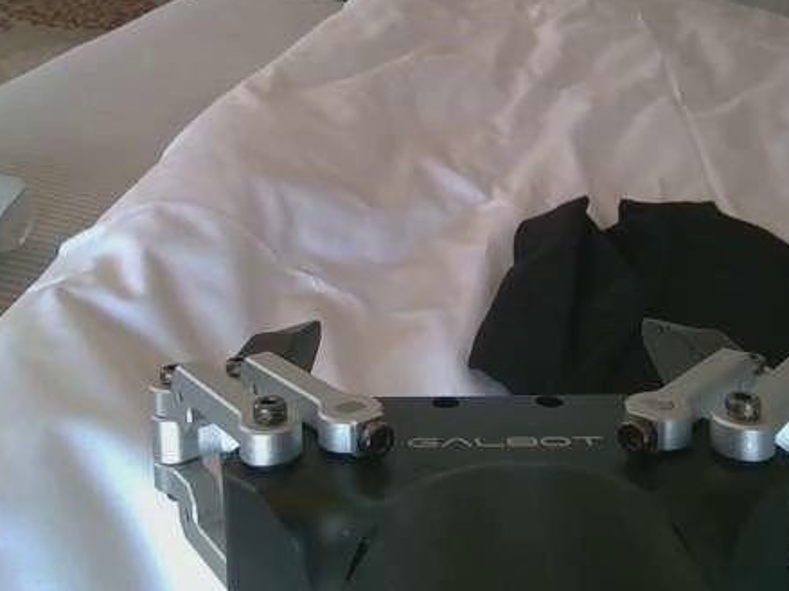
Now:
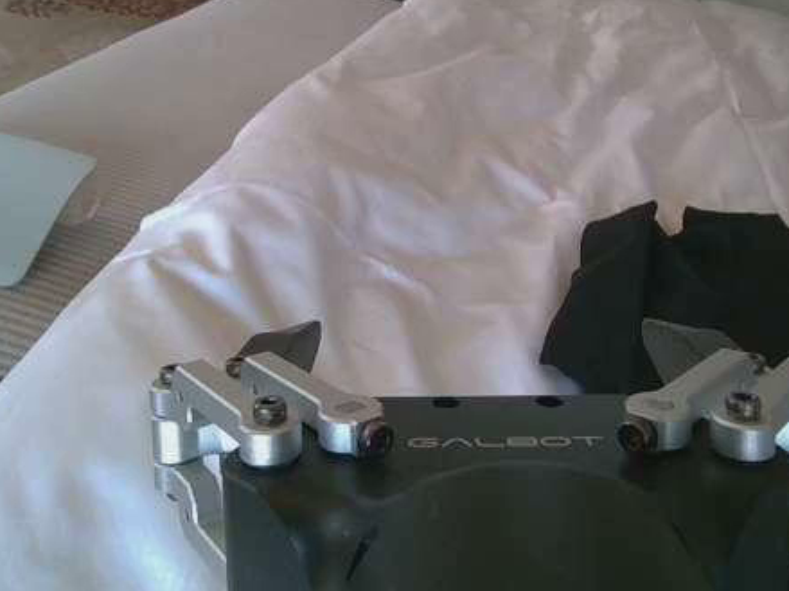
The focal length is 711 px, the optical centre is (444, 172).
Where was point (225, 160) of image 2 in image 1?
[147, 179]
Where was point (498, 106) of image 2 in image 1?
[436, 106]
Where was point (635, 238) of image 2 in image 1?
[567, 234]
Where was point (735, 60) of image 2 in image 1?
[678, 47]
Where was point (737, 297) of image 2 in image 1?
[671, 287]
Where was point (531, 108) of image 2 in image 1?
[470, 107]
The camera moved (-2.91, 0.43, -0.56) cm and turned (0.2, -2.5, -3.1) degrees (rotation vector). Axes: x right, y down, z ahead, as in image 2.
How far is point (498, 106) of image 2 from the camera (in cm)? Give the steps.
In image 1: (436, 106)
Lens distortion: small
Without the rotation = (436, 106) rotated by (-0.2, 2.5, 3.1) degrees = (471, 109)
Parallax in x = 471 - 498 = -27 px
Pixels from centre = 471 - 444 = 27 px
Depth = (focal length · move right - pixels from centre · move ahead) / parallax = (711 · (-2.91) - 27 · (-0.56)) / (-27) = (-2069.01 - (-15.12)) / (-27) = -2053.89 / (-27) = 76.1 cm
